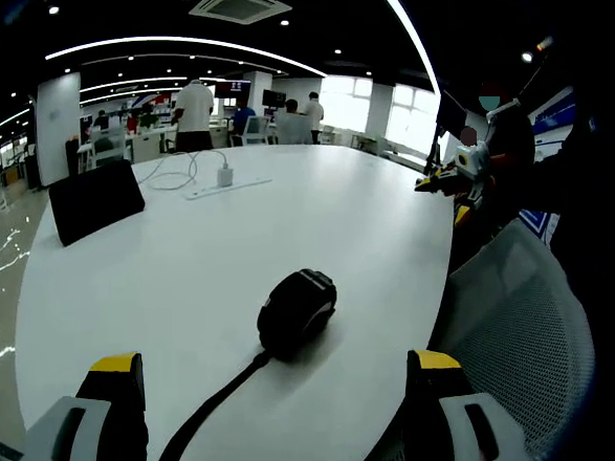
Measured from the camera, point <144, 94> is 15 ft away.
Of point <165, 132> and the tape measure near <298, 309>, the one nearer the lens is the tape measure near <298, 309>.
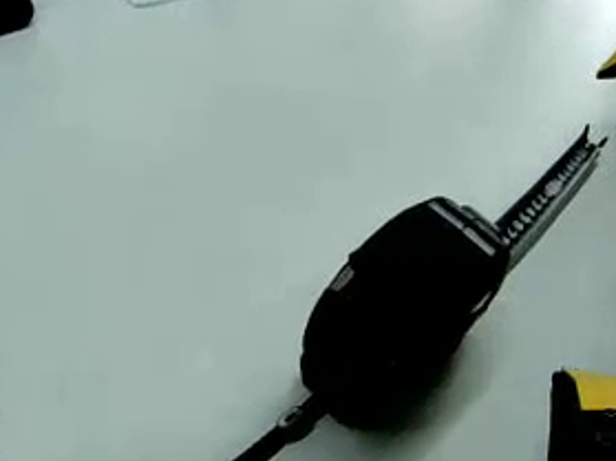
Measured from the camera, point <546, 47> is 2 ft away.
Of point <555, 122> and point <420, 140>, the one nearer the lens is point <420, 140>.
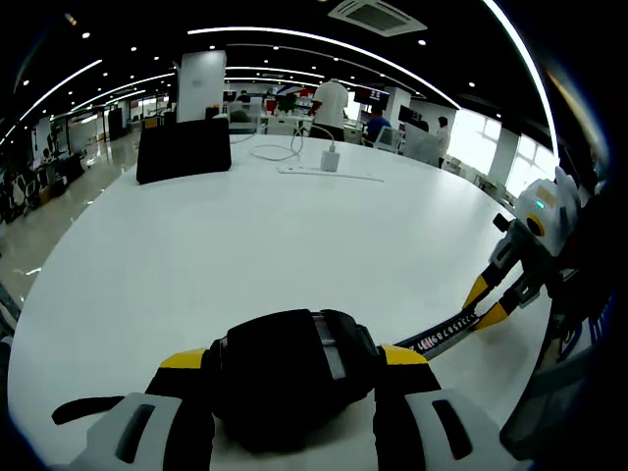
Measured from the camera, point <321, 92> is 8 ft away.
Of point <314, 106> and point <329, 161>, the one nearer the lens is point <329, 161>.
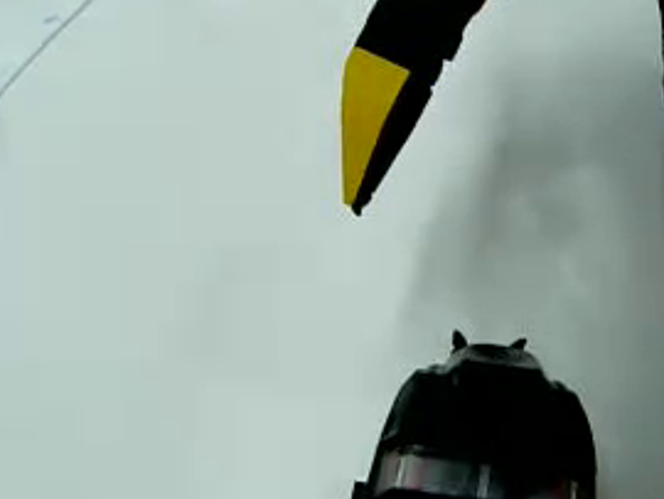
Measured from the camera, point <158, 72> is 1 ft away.
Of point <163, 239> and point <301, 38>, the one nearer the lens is point <163, 239>.
